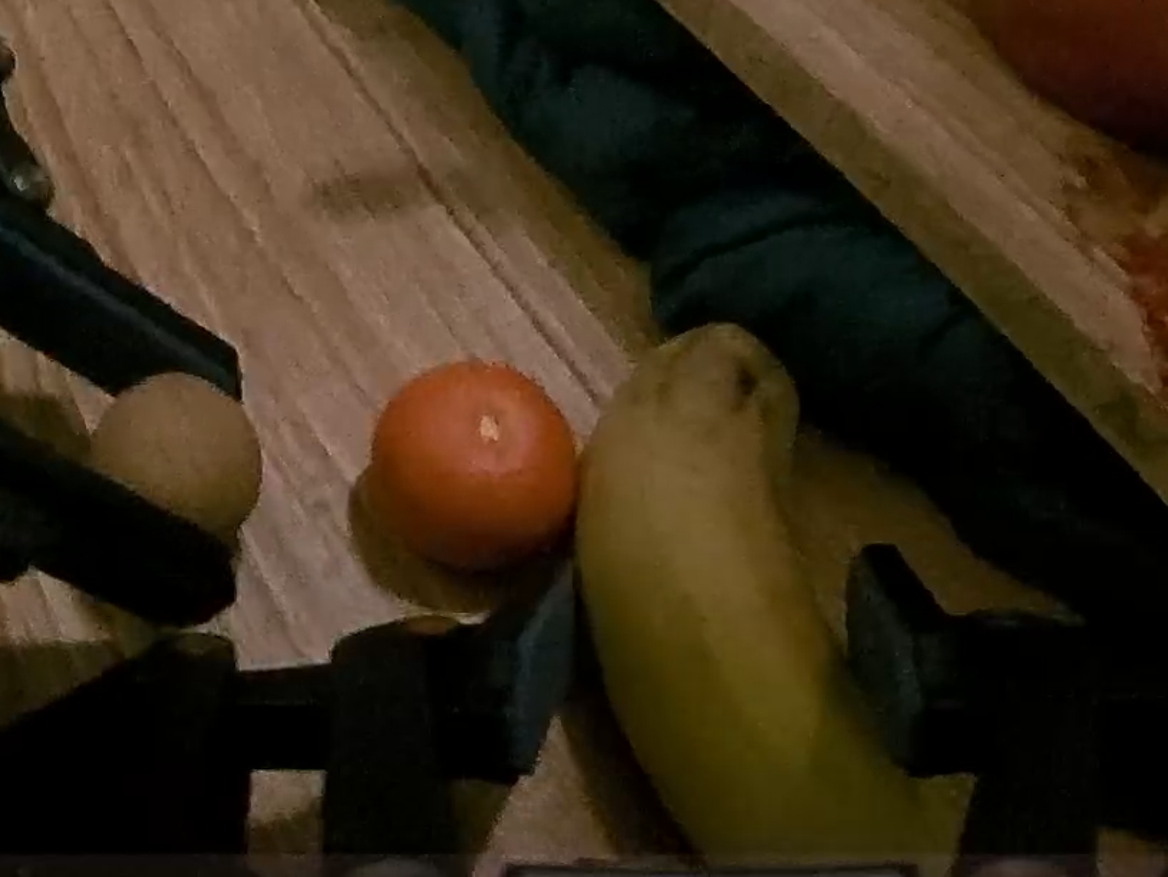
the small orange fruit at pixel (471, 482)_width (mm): 33
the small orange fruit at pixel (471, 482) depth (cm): 15.5
